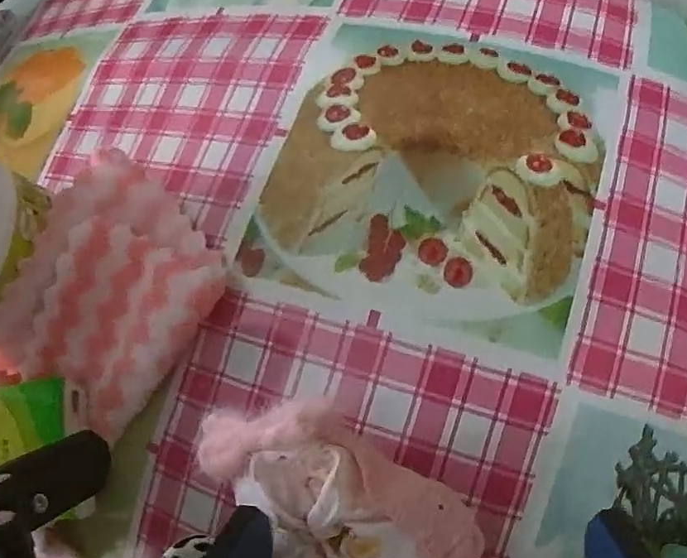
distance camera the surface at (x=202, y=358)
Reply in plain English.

The distance between the lens and the surface at (x=202, y=358) is 0.171m.

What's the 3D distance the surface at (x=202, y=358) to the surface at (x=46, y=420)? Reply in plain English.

In the real scene, the surface at (x=202, y=358) and the surface at (x=46, y=420) are separated by 0.061m, point to point.

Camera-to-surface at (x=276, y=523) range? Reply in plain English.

Relative to the camera, the surface at (x=276, y=523) sits at a depth of 0.118m.

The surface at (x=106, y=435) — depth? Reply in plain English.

The surface at (x=106, y=435) lies at roughly 0.163m from the camera.

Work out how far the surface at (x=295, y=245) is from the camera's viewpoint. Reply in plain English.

The distance between the lens and the surface at (x=295, y=245) is 0.175m.

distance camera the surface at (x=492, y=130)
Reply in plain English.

From the lens, the surface at (x=492, y=130) is about 0.169m away.

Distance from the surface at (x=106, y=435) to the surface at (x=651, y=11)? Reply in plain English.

The surface at (x=651, y=11) and the surface at (x=106, y=435) sit about 0.276m from each other.

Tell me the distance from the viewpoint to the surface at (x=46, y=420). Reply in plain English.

The estimated depth of the surface at (x=46, y=420) from the camera is 0.148m.

